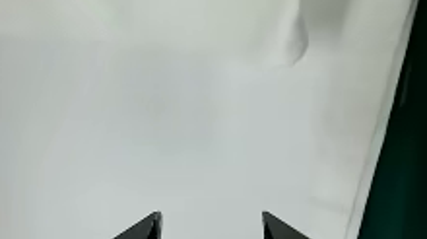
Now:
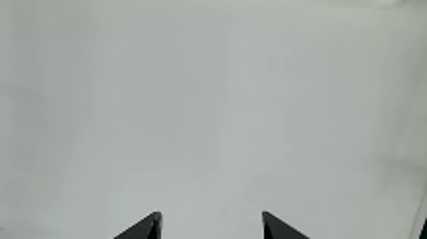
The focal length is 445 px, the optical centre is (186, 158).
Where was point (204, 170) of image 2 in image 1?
[136, 210]
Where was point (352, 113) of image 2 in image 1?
[275, 154]
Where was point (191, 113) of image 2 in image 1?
[115, 157]
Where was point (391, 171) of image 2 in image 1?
[317, 208]
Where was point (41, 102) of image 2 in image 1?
out of view
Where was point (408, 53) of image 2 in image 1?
[324, 95]
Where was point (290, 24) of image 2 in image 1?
[204, 67]
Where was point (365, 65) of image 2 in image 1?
[284, 107]
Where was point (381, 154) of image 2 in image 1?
[306, 192]
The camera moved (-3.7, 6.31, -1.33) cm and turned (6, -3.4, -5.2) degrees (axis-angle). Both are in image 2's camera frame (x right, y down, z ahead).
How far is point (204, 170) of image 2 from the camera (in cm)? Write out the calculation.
Same point in image 1: (136, 210)
Lens distortion: small
Without the rotation = (136, 210) rotated by (-6, 3.4, 5.2) degrees = (155, 254)
Parallax in y = 254 - 170 = 84 px
Pixels from centre = 254 - 158 = 96 px
Depth = (focal length · move down - pixels from centre · move ahead) / parallax = (445 · 6.31 - 96 · (-1.33)) / 84 = (2807.95 - (-127.68)) / 84 = 2935.63 / 84 = 34.9 cm
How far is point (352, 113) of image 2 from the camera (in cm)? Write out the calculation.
Same point in image 1: (275, 154)
Lens distortion: small
Without the rotation = (275, 154) rotated by (-6, 3.4, 5.2) degrees = (301, 210)
Parallax in y = 210 - 113 = 97 px
Pixels from centre = 210 - 158 = 52 px
Depth = (focal length · move down - pixels from centre · move ahead) / parallax = (445 · 6.31 - 52 · (-1.33)) / 97 = (2807.95 - (-69.16)) / 97 = 2877.11 / 97 = 29.7 cm
